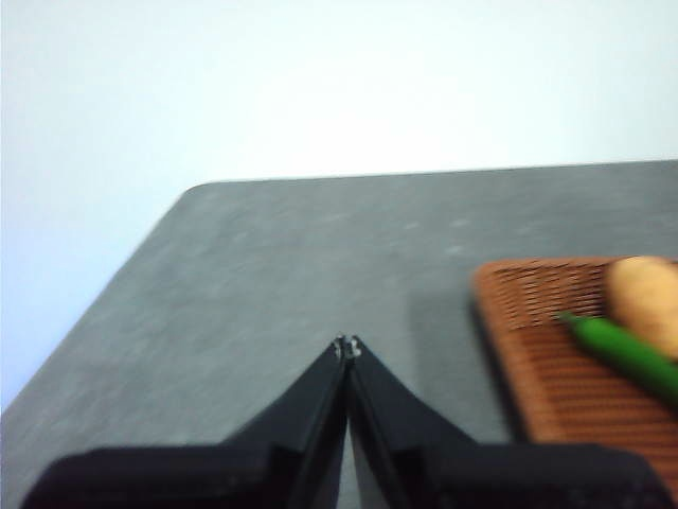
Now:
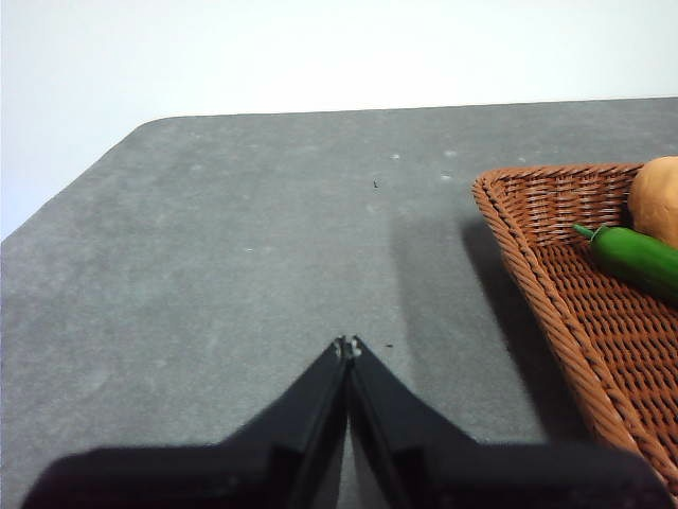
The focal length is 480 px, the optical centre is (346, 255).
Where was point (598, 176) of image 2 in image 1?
[582, 268]
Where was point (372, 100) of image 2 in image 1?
[390, 166]
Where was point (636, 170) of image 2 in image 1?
[613, 263]
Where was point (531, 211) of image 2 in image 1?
[526, 296]
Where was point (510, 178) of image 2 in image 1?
[506, 270]
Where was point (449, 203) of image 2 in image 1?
[458, 276]
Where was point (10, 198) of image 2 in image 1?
[68, 251]
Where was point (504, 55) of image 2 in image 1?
[509, 128]
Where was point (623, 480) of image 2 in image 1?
on the gripper
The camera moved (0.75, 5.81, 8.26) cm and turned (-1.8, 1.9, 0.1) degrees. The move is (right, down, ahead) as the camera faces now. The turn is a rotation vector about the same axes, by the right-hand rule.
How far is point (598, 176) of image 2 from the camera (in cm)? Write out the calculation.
Same point in image 1: (582, 268)
Lens distortion: small
With the camera's turn undone = (582, 268) rotated by (1.8, -1.9, -0.1) degrees = (562, 252)
Shift in y = 252 − 176 = 76 px
Pixels from centre = 252 − 255 = -3 px
Depth = (focal length × move down − pixels from centre × move ahead) / shift = (480 × 5.81 − (-3) × 8.26) / 76 = (2788.8 − (-24.78)) / 76 = 2813.58 / 76 = 37.0 cm
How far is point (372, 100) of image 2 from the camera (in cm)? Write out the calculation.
Same point in image 1: (390, 166)
Lens distortion: small
With the camera's turn undone = (390, 166) rotated by (1.8, -1.9, -0.1) degrees = (374, 150)
Shift in y = 150 − 100 = 50 px
Pixels from centre = 150 − 255 = -105 px
Depth = (focal length × move down − pixels from centre × move ahead) / shift = (480 × 5.81 − (-105) × 8.26) / 50 = (2788.8 − (-867.3)) / 50 = 3656.1 / 50 = 73.1 cm
